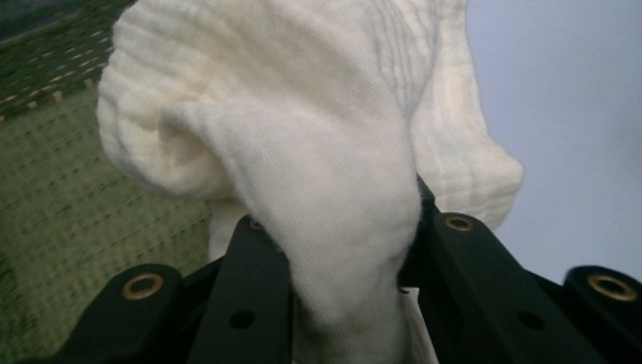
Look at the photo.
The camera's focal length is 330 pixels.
**What's the distance from my viewpoint to the spot at (120, 199)? Reply in plain English.**
Approximately 28.9 cm.

**Determine whether the spot at (610, 18) is positioned farther from the camera than the spot at (126, 281). Write 1 for yes and 0 for no.**
1

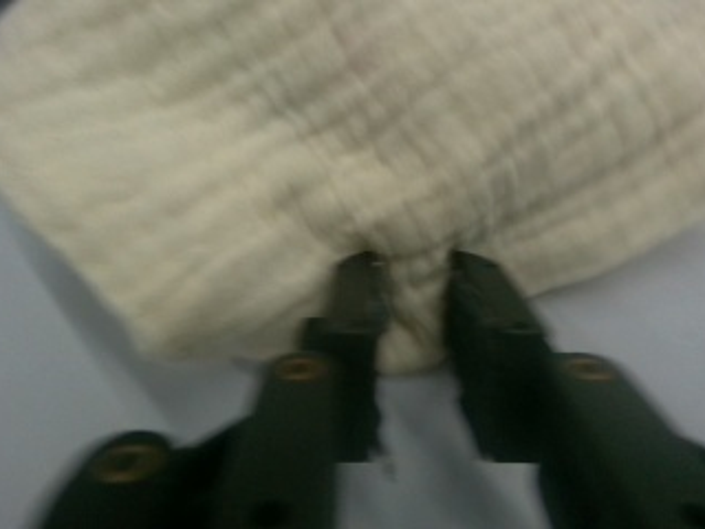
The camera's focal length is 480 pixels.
**What's the distance from my viewpoint to the spot at (51, 195)? Reply in plain English.**
Approximately 11.3 cm.

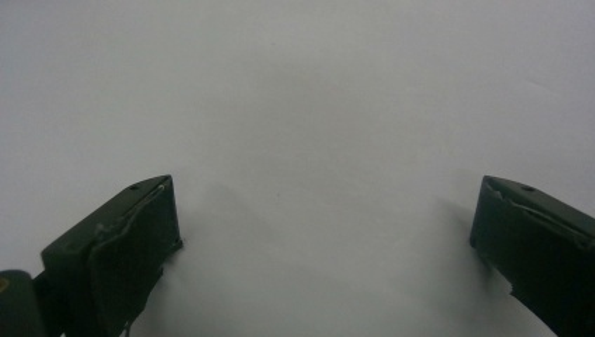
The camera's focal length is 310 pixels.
**What's the distance from my viewpoint to the spot at (34, 21)? Reply in plain English.**
Approximately 13.8 cm.

